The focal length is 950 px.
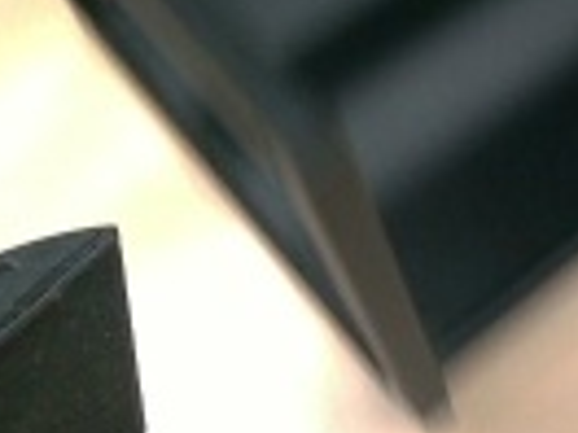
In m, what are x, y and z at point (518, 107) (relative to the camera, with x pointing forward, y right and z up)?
(0.356, 0.088, 0.042)

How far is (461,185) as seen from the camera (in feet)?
1.13

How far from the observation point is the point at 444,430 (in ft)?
0.98

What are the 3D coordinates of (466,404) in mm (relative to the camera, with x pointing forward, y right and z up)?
(302, 57, -61)

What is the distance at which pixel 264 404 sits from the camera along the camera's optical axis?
1.053 feet

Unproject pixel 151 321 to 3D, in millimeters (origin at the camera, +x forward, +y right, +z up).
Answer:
(351, -45, -37)

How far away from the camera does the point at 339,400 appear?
1.034 ft

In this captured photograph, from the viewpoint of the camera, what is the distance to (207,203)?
0.37 m

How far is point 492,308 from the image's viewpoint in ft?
1.04

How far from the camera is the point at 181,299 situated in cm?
35.2

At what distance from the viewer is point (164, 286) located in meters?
0.36

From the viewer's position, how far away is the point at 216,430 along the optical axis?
0.32 metres
